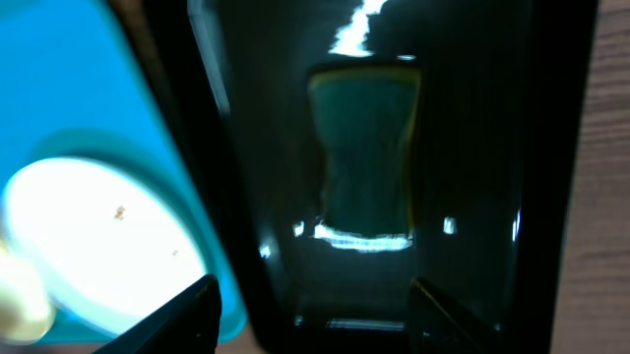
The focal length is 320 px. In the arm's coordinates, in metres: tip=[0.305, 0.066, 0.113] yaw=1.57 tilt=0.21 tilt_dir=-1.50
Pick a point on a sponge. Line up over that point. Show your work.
Sponge: pixel (366, 161)
Spot straight below the gripper: (352, 151)
Offset right in the picture ≈ 0.009 m
Offset up in the picture ≈ -0.007 m
Picture right, in the arm's axes = (cos(yaw), sin(yaw)) = (cos(1.57), sin(1.57)) = (0.001, 1.000)
Picture up, in the arm's axes = (-sin(yaw), cos(yaw)) = (-1.000, 0.001)
Move = offset right * picture right + offset up * picture up = 0.009 * (0.001, 1.000) + (-0.007) * (-1.000, 0.001) = (0.007, 0.009) m
Goal = tip + move = (0.305, 0.066) + (0.007, 0.009) = (0.312, 0.075) m
Length of the move = sqrt(0.007^2 + 0.009^2) = 0.011 m
Lined up before moving (within 0.02 m)? 0.011 < 0.02, so yes
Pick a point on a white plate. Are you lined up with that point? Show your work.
White plate: pixel (98, 245)
Spot straight below the gripper: (352, 151)
Offset right in the picture ≈ -0.226 m
Offset up in the picture ≈ -0.110 m
Picture right, in the arm's axes = (cos(yaw), sin(yaw)) = (cos(1.57), sin(1.57)) = (0.001, 1.000)
Picture up, in the arm's axes = (-sin(yaw), cos(yaw)) = (-1.000, 0.001)
Move = offset right * picture right + offset up * picture up = -0.226 * (0.001, 1.000) + (-0.110) * (-1.000, 0.001) = (0.110, -0.226) m
Goal = tip + move = (0.305, 0.066) + (0.110, -0.226) = (0.415, -0.160) m
Length of the move = sqrt(0.110^2 + (-0.226)^2) = 0.251 m
Lined up (within 0.02 m)? 0.251 >= 0.02, so no
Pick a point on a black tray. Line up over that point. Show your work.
Black tray: pixel (472, 147)
Spot straight below the gripper: (352, 151)
Offset right in the picture ≈ 0.069 m
Offset up in the picture ≈ 0.009 m
Picture right, in the arm's axes = (cos(yaw), sin(yaw)) = (cos(1.57), sin(1.57)) = (0.001, 1.000)
Picture up, in the arm's axes = (-sin(yaw), cos(yaw)) = (-1.000, 0.001)
Move = offset right * picture right + offset up * picture up = 0.069 * (0.001, 1.000) + 0.009 * (-1.000, 0.001) = (-0.009, 0.069) m
Goal = tip + move = (0.305, 0.066) + (-0.009, 0.069) = (0.296, 0.135) m
Length of the move = sqrt((-0.009)^2 + 0.069^2) = 0.070 m
Lined up before moving (within 0.02 m)? 0.070 >= 0.02, so no
